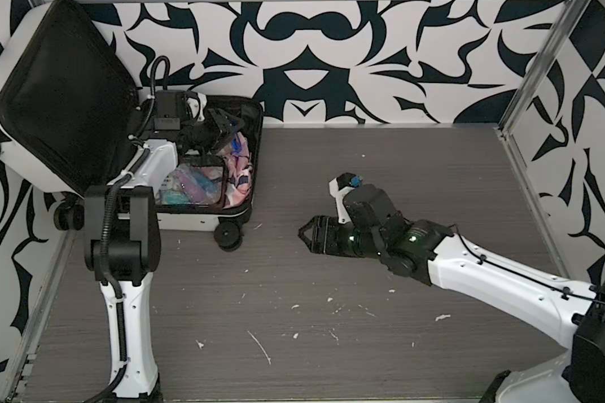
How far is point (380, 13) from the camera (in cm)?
103.2
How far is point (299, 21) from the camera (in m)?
1.035
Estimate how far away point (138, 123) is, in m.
1.124
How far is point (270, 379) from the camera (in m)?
0.814
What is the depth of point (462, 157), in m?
1.223
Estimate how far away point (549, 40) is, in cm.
105.5
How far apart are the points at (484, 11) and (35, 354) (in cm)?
125.2
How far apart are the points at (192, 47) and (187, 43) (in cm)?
1.4
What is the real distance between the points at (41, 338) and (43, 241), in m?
0.226
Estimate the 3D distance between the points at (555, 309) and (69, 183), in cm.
85.1
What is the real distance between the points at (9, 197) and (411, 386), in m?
0.890
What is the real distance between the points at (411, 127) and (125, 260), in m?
0.921
